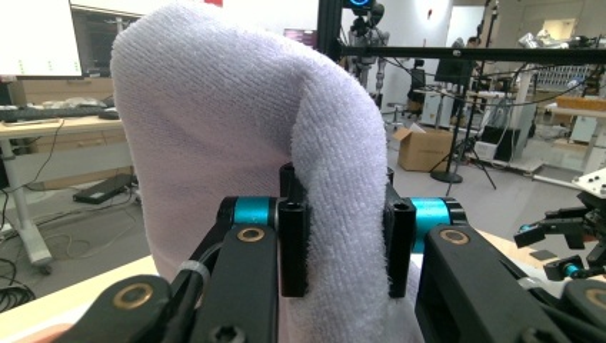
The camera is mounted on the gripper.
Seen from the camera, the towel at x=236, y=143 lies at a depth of 10cm.
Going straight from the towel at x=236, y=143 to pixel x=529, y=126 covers 389cm.
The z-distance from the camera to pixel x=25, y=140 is 152cm.
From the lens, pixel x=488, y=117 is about 326cm away.
